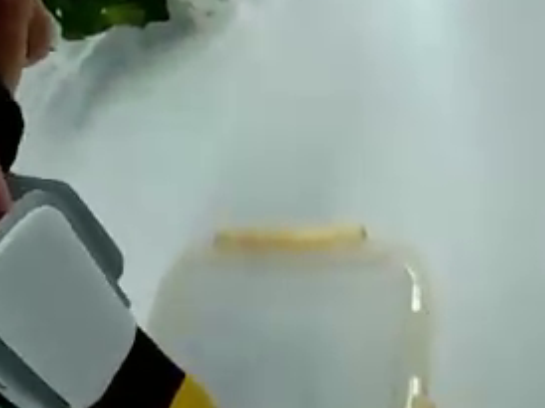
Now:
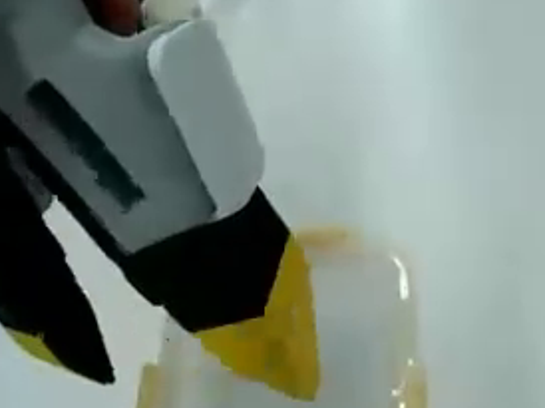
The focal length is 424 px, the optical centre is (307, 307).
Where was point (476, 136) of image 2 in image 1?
[507, 138]
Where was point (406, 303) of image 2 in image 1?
[419, 314]
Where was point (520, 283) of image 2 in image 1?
[544, 303]
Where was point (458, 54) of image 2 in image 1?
[492, 51]
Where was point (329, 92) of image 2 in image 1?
[353, 83]
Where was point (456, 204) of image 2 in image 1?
[481, 210]
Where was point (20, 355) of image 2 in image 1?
hidden
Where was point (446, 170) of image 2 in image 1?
[473, 173]
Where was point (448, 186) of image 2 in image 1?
[474, 190]
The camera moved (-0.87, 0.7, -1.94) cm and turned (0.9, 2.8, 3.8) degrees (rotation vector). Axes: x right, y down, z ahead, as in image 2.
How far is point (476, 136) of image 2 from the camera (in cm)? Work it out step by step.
Match in image 1: (507, 138)
Lens distortion: too large to triangulate
Depth ≈ 26.5 cm
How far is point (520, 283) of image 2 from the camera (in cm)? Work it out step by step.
Match in image 1: (544, 303)
Lens distortion: too large to triangulate
Depth ≈ 21.6 cm
